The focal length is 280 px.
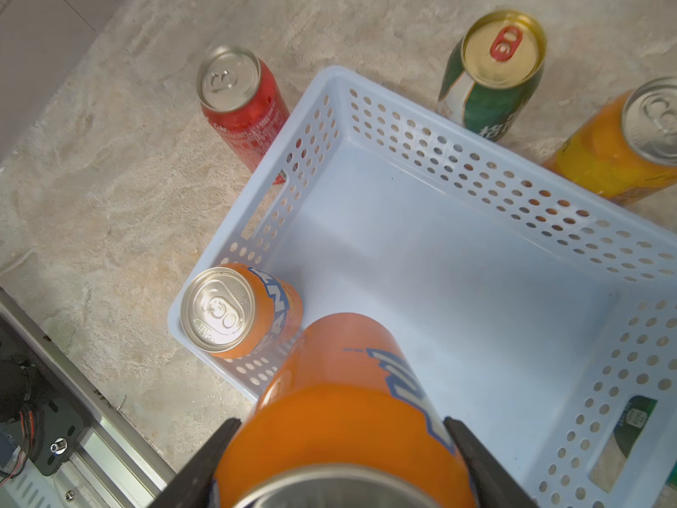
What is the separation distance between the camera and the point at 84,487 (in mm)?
299

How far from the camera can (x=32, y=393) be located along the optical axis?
0.32m

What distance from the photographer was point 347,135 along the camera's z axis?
0.32 meters

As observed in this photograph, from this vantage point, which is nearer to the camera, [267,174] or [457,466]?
[457,466]

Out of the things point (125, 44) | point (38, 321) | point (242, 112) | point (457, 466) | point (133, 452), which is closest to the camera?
point (457, 466)

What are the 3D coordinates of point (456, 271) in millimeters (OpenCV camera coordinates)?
(119, 18, 285)

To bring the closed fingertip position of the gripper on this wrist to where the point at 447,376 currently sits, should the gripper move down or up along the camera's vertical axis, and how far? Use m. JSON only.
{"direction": "down", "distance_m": 0.055}

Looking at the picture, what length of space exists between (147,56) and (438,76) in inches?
15.31

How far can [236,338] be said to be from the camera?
189 mm

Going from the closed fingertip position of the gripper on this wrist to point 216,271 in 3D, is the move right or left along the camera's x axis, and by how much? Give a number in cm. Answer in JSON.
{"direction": "left", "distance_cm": 8.6}

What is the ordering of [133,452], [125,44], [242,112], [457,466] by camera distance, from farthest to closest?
[125,44], [133,452], [242,112], [457,466]

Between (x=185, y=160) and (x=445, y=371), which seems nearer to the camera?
(x=445, y=371)

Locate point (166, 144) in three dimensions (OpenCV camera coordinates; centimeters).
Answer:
(-22.0, -12.9, 37.4)

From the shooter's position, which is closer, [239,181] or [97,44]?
[239,181]

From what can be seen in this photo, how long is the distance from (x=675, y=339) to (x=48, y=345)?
24.09 inches

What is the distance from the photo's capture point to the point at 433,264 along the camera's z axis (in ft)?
0.95

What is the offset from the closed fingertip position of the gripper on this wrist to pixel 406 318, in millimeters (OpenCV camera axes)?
(68, 6, 192)

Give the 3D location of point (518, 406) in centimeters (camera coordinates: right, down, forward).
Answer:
(16.5, 13.0, 25.3)

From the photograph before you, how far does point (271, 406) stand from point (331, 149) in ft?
0.92

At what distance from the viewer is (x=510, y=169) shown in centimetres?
22.3

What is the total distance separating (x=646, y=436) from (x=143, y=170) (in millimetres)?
531

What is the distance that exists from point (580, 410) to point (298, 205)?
1.019 feet

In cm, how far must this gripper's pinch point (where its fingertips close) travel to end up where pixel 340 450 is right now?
4.1

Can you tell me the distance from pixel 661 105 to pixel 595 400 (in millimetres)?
200

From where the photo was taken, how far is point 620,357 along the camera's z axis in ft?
0.73

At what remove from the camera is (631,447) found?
0.597ft

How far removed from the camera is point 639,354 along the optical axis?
21.0 cm
